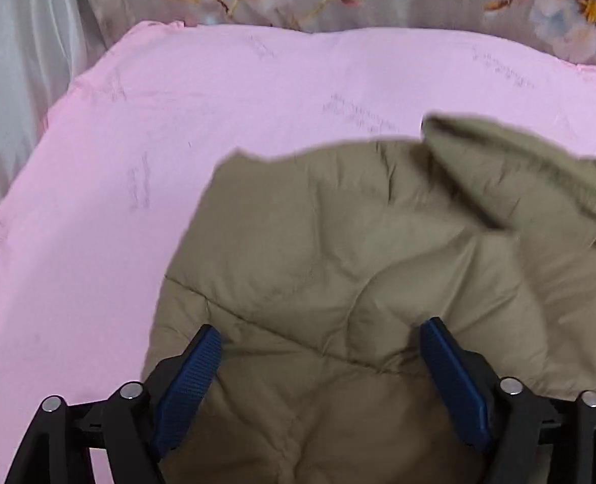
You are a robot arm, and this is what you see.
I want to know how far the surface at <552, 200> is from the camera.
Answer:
0.139 metres
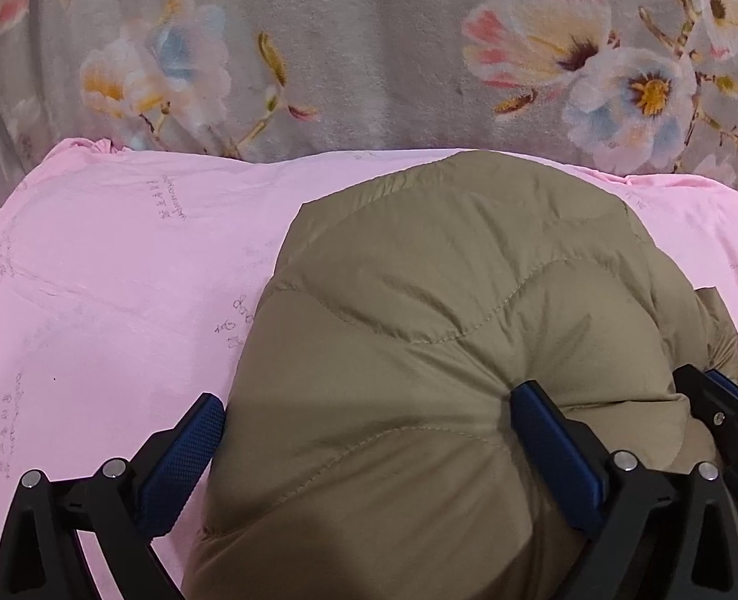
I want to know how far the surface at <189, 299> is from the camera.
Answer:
0.234 metres
